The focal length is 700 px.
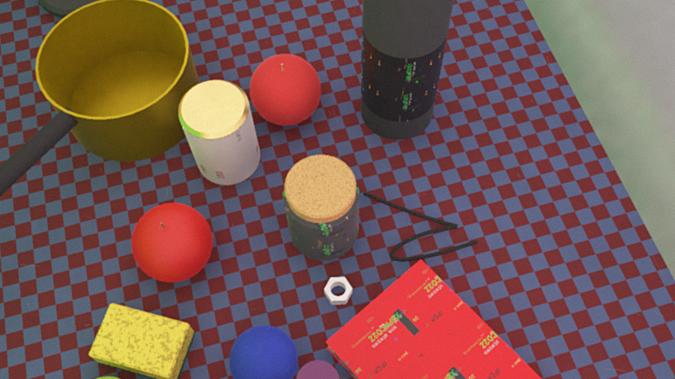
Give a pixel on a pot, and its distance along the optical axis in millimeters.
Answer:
(103, 81), 875 millimeters

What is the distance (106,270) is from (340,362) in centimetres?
27.6

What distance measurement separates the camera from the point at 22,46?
0.91 metres

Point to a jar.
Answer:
(321, 206)

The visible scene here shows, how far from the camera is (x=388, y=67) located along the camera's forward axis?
0.71 m

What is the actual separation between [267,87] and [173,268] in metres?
0.23

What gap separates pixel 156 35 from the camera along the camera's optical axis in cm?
86.6

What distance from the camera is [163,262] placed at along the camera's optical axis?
697mm

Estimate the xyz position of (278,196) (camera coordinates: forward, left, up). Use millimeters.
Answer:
(801, 67, -8)

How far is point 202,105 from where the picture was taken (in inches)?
28.65

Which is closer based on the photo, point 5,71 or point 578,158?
point 578,158

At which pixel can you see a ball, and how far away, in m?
(263, 360), 0.648 m

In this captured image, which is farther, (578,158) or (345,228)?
(578,158)

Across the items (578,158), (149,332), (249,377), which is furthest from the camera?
(578,158)

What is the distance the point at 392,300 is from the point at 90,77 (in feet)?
1.56

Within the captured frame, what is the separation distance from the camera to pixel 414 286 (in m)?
0.72

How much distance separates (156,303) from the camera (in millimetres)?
744

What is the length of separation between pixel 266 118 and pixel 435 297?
0.928 feet

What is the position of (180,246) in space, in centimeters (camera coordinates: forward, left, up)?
(69.8, 15.7, -5.7)

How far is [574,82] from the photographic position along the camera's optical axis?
1018 millimetres
